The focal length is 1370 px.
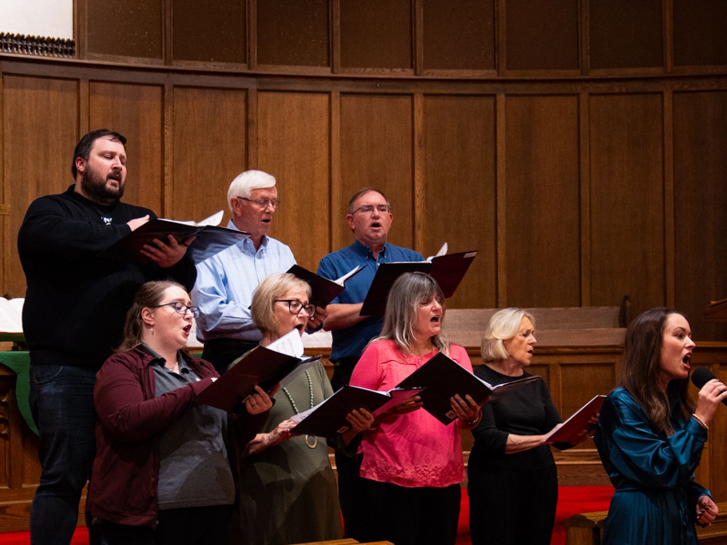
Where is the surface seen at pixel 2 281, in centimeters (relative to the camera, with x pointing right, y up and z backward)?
(-204, -5, -781)

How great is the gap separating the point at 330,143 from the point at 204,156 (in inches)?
31.9

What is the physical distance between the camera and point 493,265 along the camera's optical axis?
8817 millimetres

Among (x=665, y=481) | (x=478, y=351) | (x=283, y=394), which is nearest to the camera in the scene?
(x=665, y=481)

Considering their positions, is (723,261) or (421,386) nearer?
(421,386)

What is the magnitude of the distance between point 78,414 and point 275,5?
17.2ft

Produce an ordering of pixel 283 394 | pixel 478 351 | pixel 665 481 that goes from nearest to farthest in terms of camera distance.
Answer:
pixel 665 481 < pixel 283 394 < pixel 478 351

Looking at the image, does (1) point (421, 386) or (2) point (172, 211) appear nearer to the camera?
(1) point (421, 386)

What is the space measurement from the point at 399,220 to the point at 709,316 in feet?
8.91

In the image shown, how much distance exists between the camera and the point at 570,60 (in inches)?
353

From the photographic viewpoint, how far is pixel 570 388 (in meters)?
7.83

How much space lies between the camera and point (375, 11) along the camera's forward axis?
29.0ft

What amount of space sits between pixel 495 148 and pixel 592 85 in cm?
74

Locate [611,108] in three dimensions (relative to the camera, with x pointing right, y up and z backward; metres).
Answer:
(1.60, 1.05, -8.90)

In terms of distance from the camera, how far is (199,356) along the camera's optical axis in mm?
4914

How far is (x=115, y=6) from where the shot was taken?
8.21m

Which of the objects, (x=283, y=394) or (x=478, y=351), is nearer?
(x=283, y=394)

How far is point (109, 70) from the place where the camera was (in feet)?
26.7

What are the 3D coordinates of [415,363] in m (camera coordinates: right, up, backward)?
(0.16, -0.28, -4.17)

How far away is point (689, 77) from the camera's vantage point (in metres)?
8.81

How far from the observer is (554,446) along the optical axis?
14.3 feet

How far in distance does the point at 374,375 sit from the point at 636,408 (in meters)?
0.84

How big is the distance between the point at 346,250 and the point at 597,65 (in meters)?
4.52
